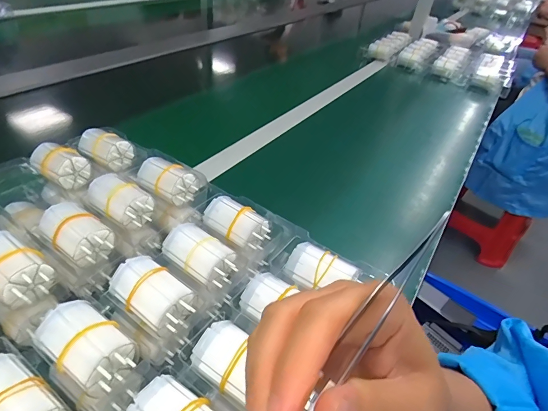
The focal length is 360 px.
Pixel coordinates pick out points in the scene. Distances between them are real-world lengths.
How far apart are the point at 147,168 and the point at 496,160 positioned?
1314 millimetres

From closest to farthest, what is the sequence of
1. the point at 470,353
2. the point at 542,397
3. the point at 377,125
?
the point at 542,397
the point at 470,353
the point at 377,125

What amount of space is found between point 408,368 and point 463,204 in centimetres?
196.5

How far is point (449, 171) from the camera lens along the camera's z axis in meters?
0.583

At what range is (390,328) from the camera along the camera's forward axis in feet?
0.503

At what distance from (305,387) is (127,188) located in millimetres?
268

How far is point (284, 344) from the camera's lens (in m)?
0.135

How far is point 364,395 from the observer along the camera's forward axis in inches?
5.07

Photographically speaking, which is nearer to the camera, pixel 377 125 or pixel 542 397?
pixel 542 397

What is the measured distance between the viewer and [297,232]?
34.3 cm

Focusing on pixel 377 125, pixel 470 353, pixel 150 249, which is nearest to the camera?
pixel 470 353

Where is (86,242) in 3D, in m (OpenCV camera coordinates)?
(-0.153, 0.030, 0.291)

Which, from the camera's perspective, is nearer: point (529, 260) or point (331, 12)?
point (529, 260)

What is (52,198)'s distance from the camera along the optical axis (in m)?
0.388

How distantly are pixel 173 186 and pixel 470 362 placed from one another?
0.970 ft

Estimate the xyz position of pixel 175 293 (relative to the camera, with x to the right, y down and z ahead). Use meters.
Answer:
(-0.073, 0.065, 0.264)

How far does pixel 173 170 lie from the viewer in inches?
14.40

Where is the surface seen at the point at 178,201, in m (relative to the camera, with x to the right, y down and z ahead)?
(-0.098, -0.004, 0.365)

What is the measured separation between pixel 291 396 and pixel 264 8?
77.29 inches

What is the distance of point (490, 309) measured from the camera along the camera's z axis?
2.327ft

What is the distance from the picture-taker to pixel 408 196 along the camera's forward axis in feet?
2.989

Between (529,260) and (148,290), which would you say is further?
(529,260)

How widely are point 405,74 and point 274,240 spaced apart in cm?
83.8
